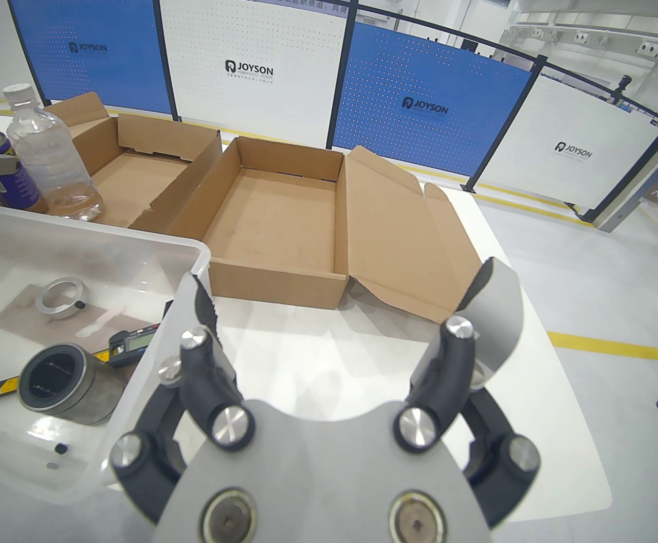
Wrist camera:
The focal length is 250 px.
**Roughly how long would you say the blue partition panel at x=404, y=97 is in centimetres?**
about 139.1 cm

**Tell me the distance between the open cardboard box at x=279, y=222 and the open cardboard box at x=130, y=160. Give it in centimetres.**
about 34.2 cm

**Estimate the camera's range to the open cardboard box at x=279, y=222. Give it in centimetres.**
about 41.4 cm

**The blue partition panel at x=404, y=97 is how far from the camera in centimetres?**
about 199.2 cm

